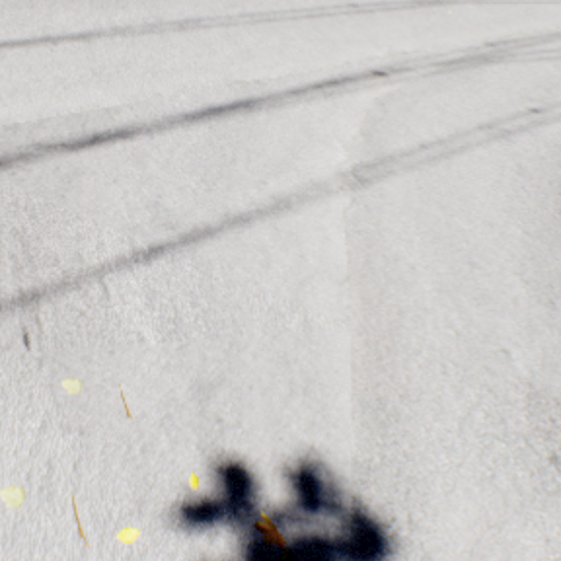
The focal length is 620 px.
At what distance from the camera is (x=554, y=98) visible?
7.86m

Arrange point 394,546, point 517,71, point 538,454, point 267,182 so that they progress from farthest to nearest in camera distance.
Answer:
point 517,71
point 267,182
point 538,454
point 394,546

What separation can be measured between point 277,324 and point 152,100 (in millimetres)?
2408

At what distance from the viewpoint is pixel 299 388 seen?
3482 millimetres

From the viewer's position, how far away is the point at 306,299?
157 inches

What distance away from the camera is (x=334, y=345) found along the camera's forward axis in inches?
149

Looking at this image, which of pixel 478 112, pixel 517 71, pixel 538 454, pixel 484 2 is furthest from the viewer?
pixel 484 2

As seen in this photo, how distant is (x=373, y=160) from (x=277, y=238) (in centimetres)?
158

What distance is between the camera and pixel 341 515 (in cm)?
308

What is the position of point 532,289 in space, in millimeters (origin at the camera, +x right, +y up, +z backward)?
(1694, -10, -4852)

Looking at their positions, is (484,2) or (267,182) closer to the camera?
(267,182)

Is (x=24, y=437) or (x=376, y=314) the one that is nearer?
(x=24, y=437)

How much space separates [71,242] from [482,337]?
2.60m

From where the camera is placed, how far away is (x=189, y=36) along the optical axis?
20.2ft

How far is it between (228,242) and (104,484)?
181 cm

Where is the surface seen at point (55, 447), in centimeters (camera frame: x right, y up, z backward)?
(-100, -73, -275)

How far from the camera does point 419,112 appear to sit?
643cm

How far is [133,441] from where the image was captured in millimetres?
2918

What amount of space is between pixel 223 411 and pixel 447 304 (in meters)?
1.86

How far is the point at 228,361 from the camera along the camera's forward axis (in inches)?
135

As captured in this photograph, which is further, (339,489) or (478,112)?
(478,112)

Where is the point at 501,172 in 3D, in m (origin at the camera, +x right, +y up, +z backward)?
(1.92, 1.02, -6.02)

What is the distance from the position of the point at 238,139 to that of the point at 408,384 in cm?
233
